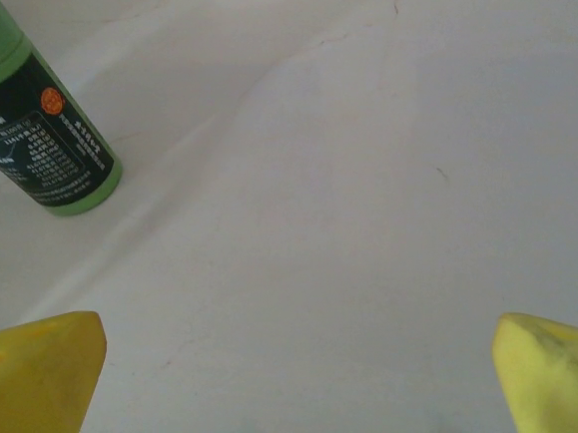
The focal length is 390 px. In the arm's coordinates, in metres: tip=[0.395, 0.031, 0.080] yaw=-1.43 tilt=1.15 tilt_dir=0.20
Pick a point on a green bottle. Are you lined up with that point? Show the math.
Green bottle: pixel (39, 124)
Going straight down, the gripper lands at: (321, 394)
Offset right in the image ~ -0.123 m
Offset up in the image ~ 0.105 m
Image right, in the arm's axes = (cos(yaw), sin(yaw)) = (cos(-1.43), sin(-1.43)) = (0.140, -0.990)
Image up, in the arm's axes = (-sin(yaw), cos(yaw)) = (0.990, 0.140)
Move = offset right * image right + offset up * image up = -0.123 * (0.140, -0.990) + 0.105 * (0.990, 0.140) = (0.087, 0.136) m
Target = tip + move = (0.395, 0.031) + (0.087, 0.136) = (0.482, 0.167) m
Length of the move = sqrt(0.087**2 + 0.136**2) = 0.161 m
Lined up (within 0.02 m)? 0.161 >= 0.02, so no
